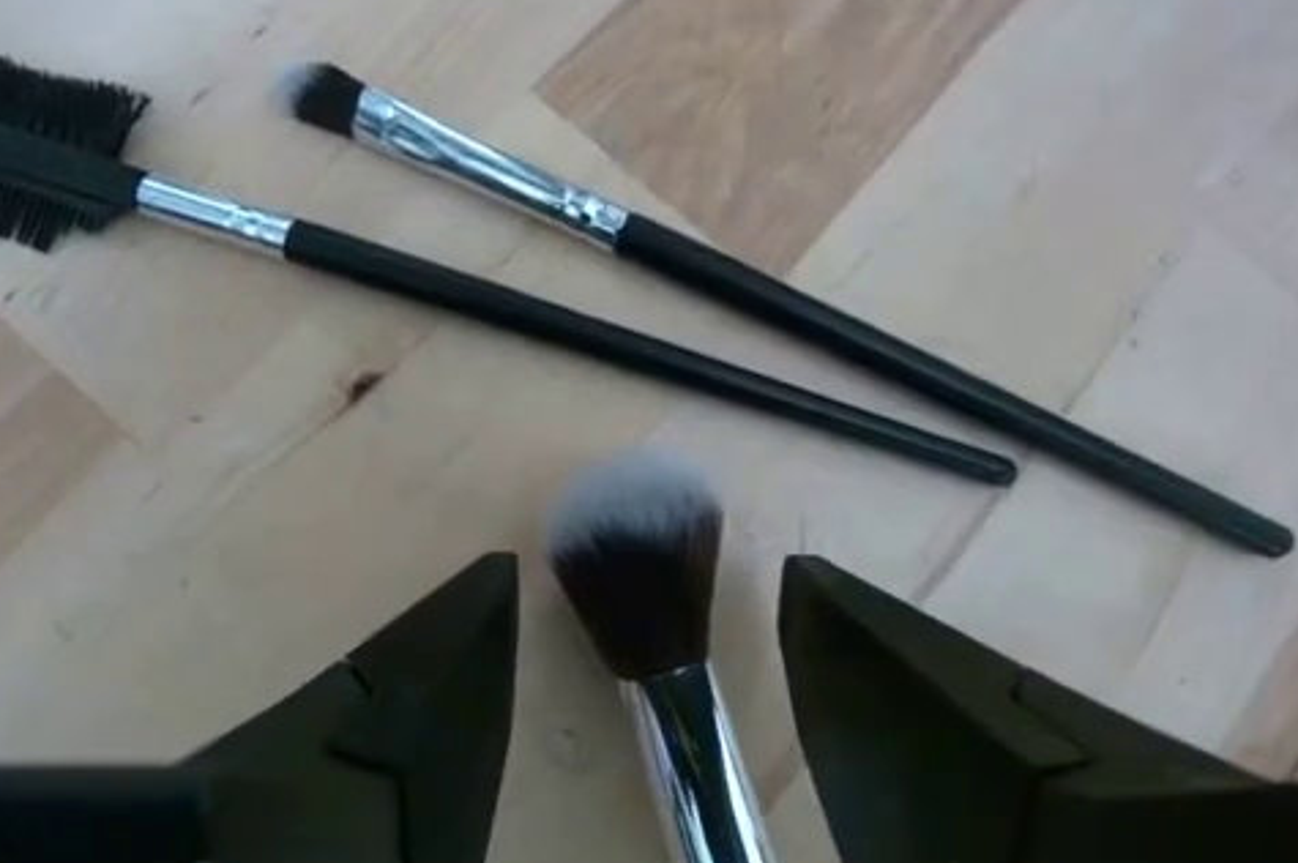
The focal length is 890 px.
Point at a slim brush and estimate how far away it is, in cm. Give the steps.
Position in the image: (334, 102)
Edge pixels: (283, 77), (1291, 534)
Size in the image = sqrt((1291 - 283)^2 + (534 - 77)^2) = 1107 px
Actual size ≈ 15.8 cm
Depth = focal length * actual size / size in the image = 890 * 15.8 / 1107 = 12.7 cm
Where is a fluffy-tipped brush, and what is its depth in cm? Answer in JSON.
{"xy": [638, 512], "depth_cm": 10.3}
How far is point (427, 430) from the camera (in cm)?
11.9
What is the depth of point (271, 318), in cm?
12.0
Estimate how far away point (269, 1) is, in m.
0.13
